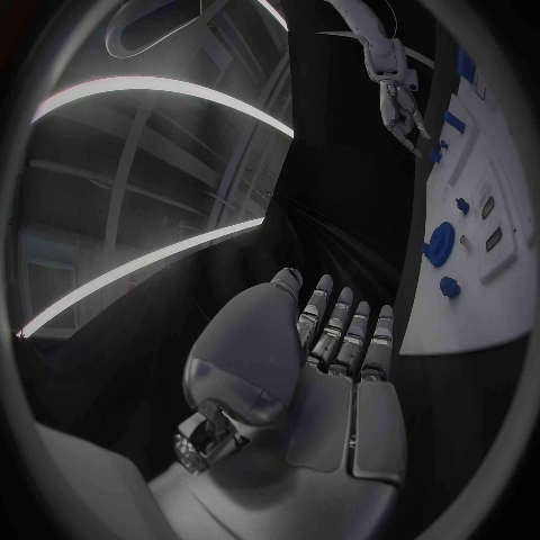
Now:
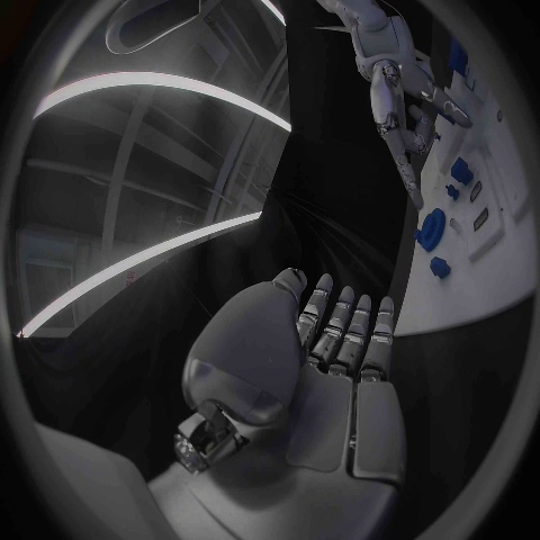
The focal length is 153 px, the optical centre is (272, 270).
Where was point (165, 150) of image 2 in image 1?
[168, 154]
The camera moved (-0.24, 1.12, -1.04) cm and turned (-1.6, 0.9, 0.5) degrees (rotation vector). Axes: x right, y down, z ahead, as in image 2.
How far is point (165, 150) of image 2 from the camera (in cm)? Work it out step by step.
Match in image 1: (168, 154)
Lens distortion: too large to triangulate
Estimated depth ~ 153.0 cm
